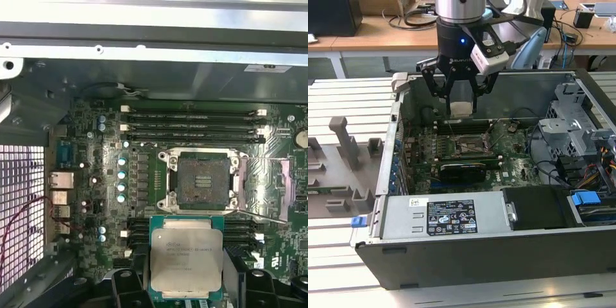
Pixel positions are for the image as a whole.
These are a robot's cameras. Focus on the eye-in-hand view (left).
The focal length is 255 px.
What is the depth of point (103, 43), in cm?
13.8
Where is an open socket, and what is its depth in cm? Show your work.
Position in the image: (203, 180)
Edges: (166, 178), (294, 188)
Size in the image = sqrt((294 - 166)^2 + (188 - 178)^2) = 128 px
Physical size ≈ 14.9 cm
Depth = focal length * physical size / size in the image = 255 * 14.9 / 128 = 29.7 cm
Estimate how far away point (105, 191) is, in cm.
29.1
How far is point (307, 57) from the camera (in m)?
0.14
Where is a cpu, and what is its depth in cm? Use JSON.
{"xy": [186, 259], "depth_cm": 15.1}
